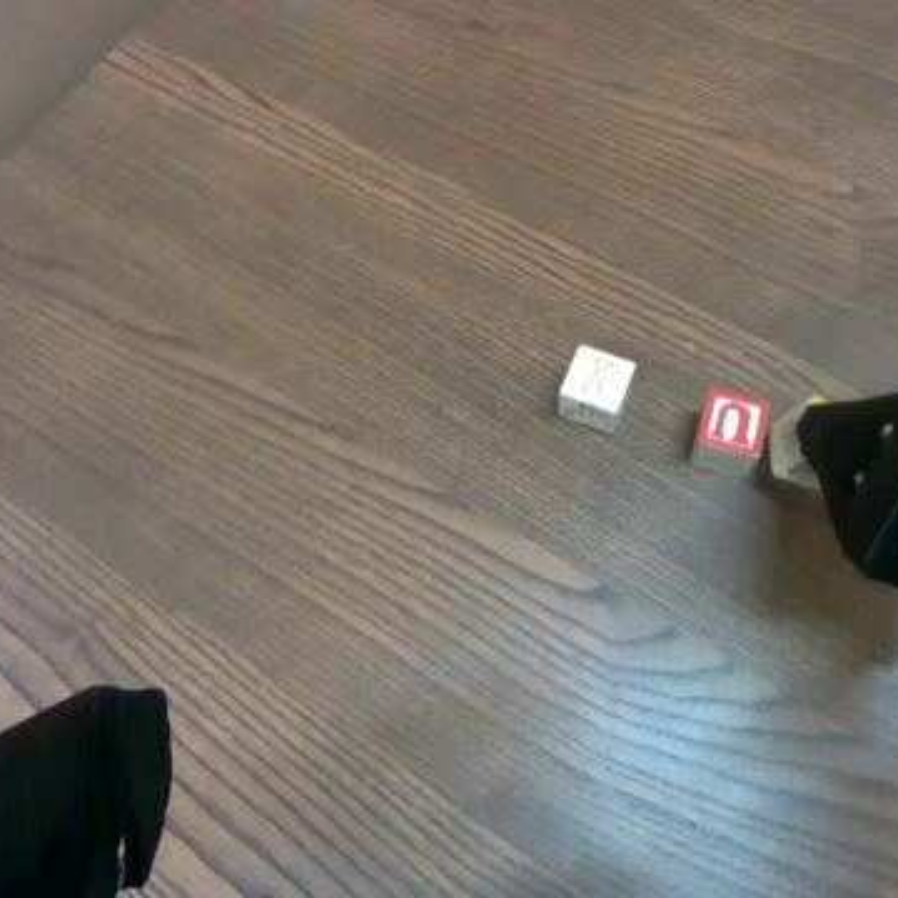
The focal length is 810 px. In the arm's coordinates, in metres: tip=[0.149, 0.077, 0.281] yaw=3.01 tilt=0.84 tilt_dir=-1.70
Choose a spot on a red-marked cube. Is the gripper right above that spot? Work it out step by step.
Red-marked cube: pixel (729, 435)
Where the gripper would land: (537, 763)
Error right in the image ≈ 0.091 m
Error up in the image ≈ 0.145 m
Image right, in the arm's axes = (cos(yaw), sin(yaw)) = (cos(3.01), sin(3.01)) = (-0.991, 0.131)
Image up, in the arm's axes = (-sin(yaw), cos(yaw)) = (-0.131, -0.991)
Move = error right · image right + error up · image up = 0.091 · (-0.991, 0.131) + 0.145 · (-0.131, -0.991) = (-0.109, -0.132) m
Goal = tip + move = (0.149, 0.077) + (-0.109, -0.132) = (0.040, -0.055) m
Distance to move = √((-0.109)² + (-0.132)²) = 0.171 m
Lined up (within 0.02 m)? 0.171 ≥ 0.02, so no
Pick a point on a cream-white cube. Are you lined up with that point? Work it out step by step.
Cream-white cube: pixel (597, 382)
Where the gripper would land: (537, 763)
Error right in the image ≈ 0.028 m
Error up in the image ≈ 0.174 m
Image right, in the arm's axes = (cos(yaw), sin(yaw)) = (cos(3.01), sin(3.01)) = (-0.991, 0.131)
Image up, in the arm's axes = (-sin(yaw), cos(yaw)) = (-0.131, -0.991)
Move = error right · image right + error up · image up = 0.028 · (-0.991, 0.131) + 0.174 · (-0.131, -0.991) = (-0.051, -0.169) m
Goal = tip + move = (0.149, 0.077) + (-0.051, -0.169) = (0.098, -0.092) m
Distance to move = √((-0.051)² + (-0.169)²) = 0.177 m
Lined up (within 0.02 m)? 0.177 ≥ 0.02, so no
